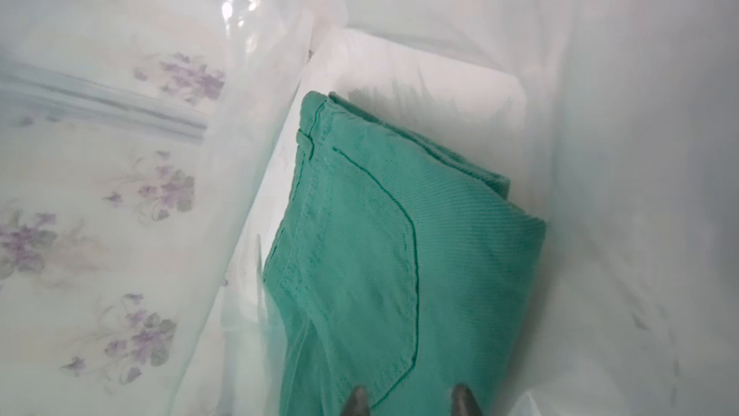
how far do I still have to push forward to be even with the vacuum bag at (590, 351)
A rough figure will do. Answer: 0.04 meters
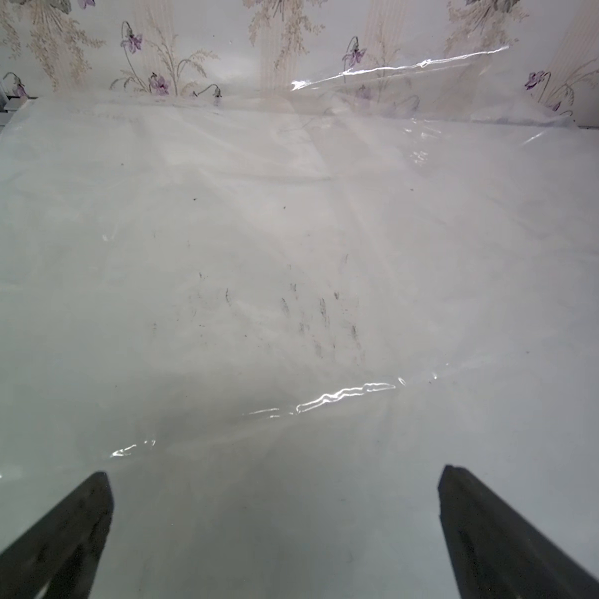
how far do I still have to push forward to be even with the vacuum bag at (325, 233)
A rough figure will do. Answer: 0.19 meters
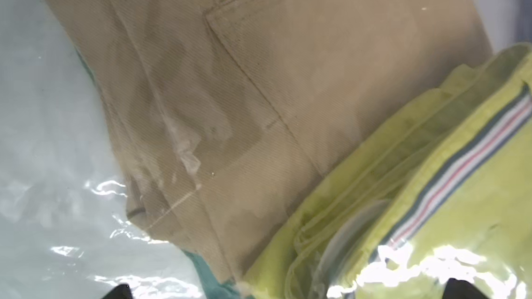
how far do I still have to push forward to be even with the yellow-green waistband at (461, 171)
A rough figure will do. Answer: 0.08 meters
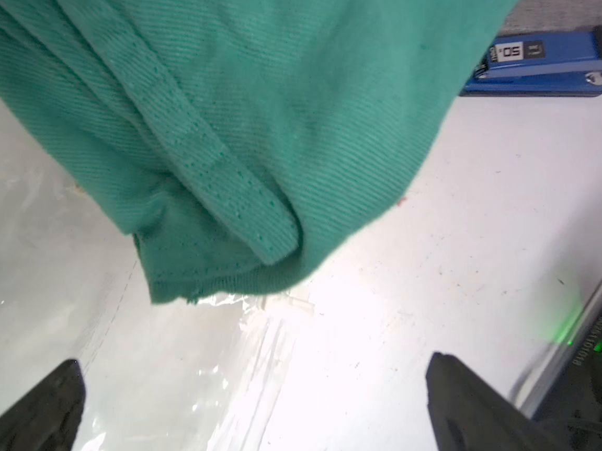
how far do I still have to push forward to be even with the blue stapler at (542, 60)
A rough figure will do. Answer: 0.21 meters
